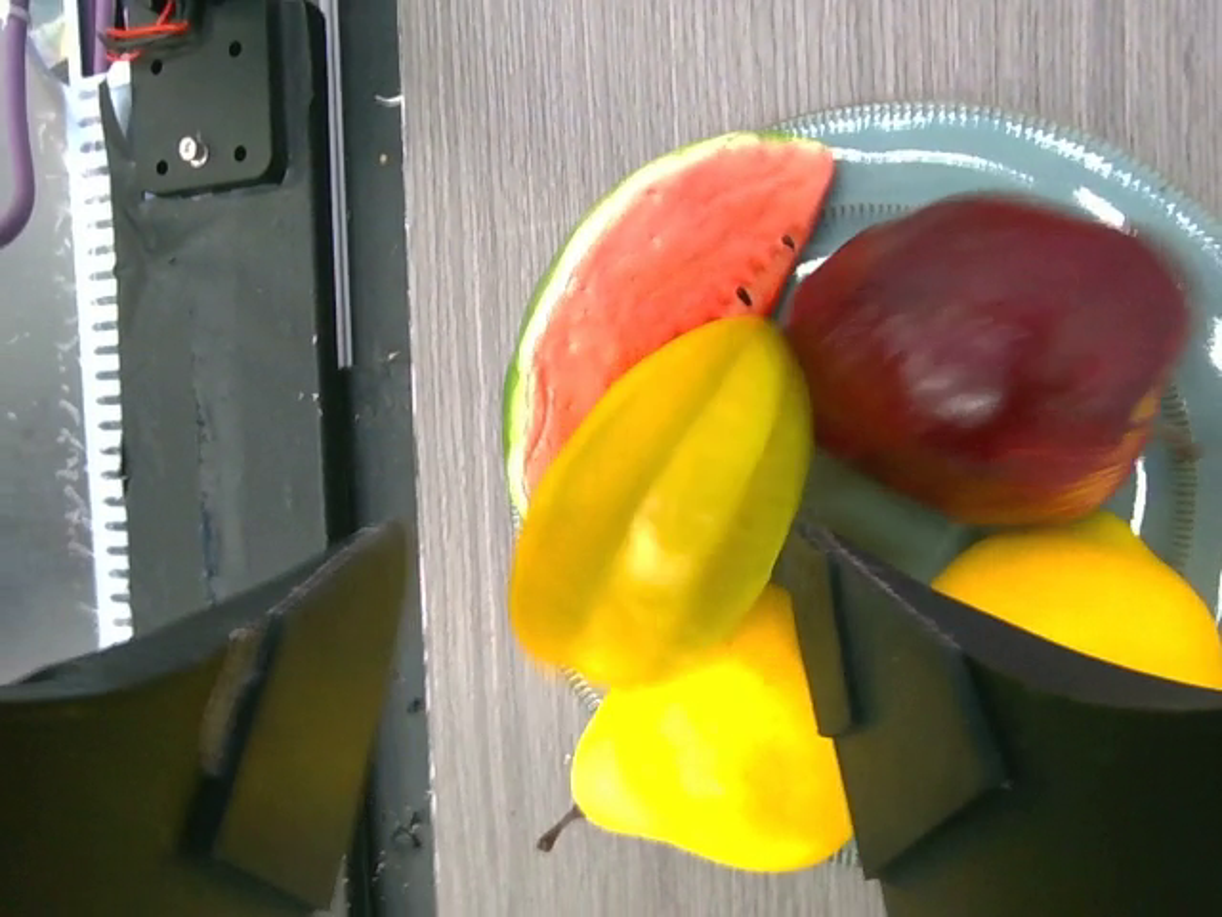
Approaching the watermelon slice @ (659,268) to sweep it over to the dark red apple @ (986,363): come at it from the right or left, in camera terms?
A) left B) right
A)
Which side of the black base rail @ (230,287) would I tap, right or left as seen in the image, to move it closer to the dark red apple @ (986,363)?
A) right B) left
B)
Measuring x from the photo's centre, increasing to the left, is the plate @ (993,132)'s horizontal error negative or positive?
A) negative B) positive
A)
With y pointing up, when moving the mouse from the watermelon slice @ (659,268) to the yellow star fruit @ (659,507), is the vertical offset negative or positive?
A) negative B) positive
A)
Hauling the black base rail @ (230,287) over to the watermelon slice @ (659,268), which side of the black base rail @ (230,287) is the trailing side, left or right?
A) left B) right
A)
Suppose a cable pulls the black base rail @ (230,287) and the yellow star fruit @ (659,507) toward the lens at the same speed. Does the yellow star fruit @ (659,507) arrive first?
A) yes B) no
A)
